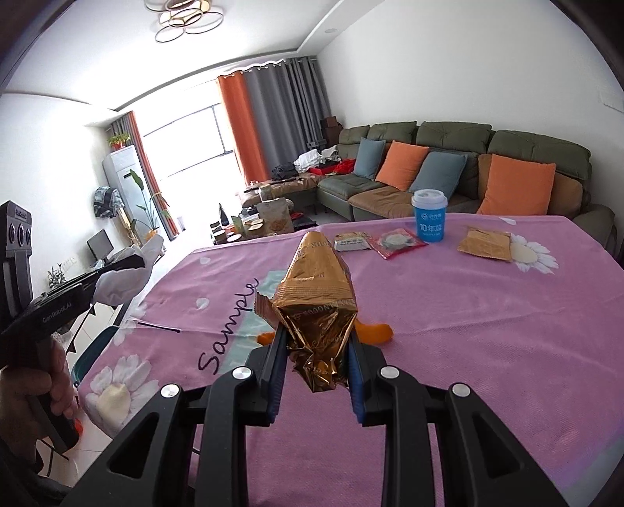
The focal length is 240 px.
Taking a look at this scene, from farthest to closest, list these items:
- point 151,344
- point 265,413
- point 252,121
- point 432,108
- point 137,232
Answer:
point 252,121
point 137,232
point 432,108
point 151,344
point 265,413

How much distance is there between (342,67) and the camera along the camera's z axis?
242.2cm

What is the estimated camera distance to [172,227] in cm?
337.7

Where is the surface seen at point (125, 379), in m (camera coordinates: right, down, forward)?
(-0.257, 0.148, 0.225)

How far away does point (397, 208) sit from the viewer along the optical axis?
4.347 ft

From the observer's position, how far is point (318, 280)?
0.379 ft

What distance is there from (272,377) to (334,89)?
4.026 m

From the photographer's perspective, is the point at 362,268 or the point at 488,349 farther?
the point at 362,268

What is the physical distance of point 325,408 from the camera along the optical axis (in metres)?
0.179

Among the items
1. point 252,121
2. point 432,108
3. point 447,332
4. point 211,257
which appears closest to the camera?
point 447,332

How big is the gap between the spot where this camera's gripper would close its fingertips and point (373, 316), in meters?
0.143

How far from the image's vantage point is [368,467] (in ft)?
0.413

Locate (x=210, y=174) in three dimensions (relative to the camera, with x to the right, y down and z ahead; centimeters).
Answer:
(-189.5, -176.3, 385.2)

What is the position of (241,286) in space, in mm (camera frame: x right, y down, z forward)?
(-116, 24, 367)

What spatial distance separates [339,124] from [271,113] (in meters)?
1.098

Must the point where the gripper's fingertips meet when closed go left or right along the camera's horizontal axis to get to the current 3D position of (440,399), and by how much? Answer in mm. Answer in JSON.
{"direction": "right", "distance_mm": 42}

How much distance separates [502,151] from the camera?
0.962m

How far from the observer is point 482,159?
1.078m

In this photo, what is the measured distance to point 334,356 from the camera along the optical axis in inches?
3.82

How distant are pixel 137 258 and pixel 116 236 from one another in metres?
3.463

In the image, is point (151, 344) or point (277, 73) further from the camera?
point (277, 73)

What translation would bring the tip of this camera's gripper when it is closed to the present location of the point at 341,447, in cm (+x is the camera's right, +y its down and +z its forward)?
(2.0, 9.7, 1.6)

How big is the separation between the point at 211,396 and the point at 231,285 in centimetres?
33.1

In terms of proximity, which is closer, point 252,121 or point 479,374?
point 479,374

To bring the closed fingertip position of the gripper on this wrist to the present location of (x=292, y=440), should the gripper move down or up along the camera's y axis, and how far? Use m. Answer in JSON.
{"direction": "down", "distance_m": 0.099}

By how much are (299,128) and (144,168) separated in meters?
2.562

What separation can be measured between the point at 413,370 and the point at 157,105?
15.401 feet
